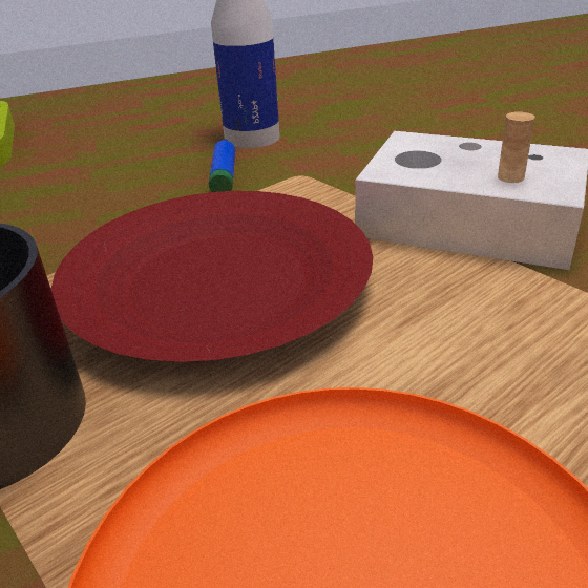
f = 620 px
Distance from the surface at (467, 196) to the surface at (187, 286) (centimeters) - 16 cm
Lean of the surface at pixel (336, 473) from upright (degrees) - 90°
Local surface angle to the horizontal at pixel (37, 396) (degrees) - 90°
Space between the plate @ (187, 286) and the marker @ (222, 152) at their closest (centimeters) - 3 cm
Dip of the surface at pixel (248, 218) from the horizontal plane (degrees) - 22°
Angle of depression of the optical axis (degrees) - 34°
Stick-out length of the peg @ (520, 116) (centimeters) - 4 cm
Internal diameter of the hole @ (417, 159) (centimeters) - 3 cm
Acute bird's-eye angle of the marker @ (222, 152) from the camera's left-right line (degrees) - 87°
